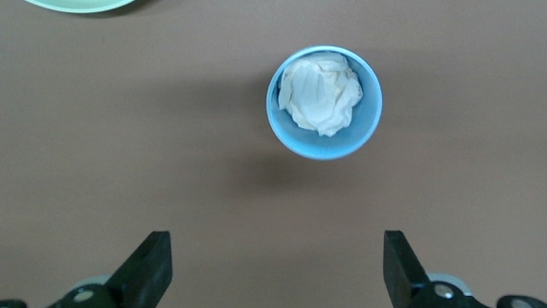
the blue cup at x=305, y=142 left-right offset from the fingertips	1.3 centimeters to the right
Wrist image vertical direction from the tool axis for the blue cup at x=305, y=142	up
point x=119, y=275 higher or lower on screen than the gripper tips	lower
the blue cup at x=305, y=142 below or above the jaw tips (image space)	above
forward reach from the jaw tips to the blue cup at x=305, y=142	11.7 centimeters
